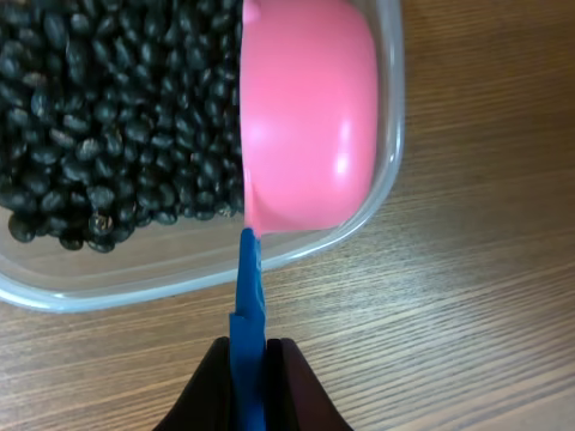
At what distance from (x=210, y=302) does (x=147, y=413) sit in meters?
0.086

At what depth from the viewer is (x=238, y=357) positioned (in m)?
0.075

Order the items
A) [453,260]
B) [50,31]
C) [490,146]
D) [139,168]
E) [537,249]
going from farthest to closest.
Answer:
[537,249] > [453,260] > [490,146] > [139,168] > [50,31]

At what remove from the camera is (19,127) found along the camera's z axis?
5.04 inches

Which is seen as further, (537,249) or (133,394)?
(537,249)

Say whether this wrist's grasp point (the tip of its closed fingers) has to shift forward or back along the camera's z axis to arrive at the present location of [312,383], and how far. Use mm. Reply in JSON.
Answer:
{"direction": "back", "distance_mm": 24}

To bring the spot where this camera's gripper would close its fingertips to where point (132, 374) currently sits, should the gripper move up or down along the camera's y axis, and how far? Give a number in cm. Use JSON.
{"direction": "down", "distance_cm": 6.0}

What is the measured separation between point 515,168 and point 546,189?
36 mm

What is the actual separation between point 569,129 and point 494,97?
0.234 feet

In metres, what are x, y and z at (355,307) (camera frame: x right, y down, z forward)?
(0.045, 0.061, 0.264)

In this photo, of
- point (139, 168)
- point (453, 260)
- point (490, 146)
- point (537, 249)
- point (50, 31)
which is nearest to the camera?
point (50, 31)

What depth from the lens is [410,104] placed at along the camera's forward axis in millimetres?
230

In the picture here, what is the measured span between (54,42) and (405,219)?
0.210m

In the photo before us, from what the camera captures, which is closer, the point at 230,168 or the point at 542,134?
the point at 230,168

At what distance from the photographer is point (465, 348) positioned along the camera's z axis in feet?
1.028

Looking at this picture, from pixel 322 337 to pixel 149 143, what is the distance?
18.0cm

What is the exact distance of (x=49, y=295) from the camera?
12.3cm

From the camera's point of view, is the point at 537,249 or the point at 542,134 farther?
the point at 537,249

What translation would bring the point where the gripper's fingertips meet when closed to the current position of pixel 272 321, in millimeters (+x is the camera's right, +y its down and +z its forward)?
(-2, 32, 152)

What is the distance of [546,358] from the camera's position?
0.351 meters

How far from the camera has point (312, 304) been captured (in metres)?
0.252

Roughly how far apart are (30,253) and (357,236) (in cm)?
17.8

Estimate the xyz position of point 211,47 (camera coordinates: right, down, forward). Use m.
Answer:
(-0.027, -0.060, 0.136)

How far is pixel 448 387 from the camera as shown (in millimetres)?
322

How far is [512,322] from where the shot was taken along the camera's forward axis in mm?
321

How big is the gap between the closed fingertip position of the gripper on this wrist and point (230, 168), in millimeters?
79

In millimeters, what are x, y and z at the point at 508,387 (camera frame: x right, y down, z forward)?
(189, 148, 347)
